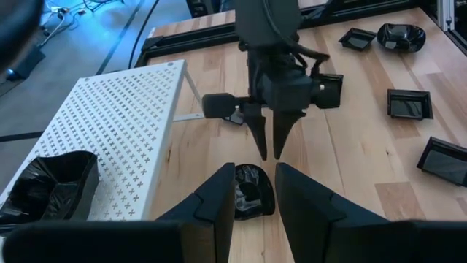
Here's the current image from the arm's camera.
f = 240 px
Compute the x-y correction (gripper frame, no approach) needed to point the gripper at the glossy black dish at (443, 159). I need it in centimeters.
Move 28.7 cm to the right and 9.3 cm down.
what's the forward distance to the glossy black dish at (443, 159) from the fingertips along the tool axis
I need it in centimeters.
20.6 cm ahead.
